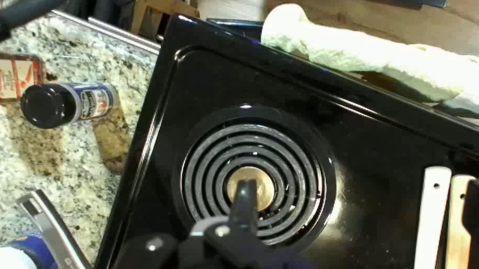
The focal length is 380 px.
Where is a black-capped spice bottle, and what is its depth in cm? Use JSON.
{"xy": [58, 104], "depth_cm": 37.0}
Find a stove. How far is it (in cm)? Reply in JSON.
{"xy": [253, 114], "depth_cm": 41.5}
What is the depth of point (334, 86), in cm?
40.5
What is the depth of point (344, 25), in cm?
126.0
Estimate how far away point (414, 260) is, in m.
0.446
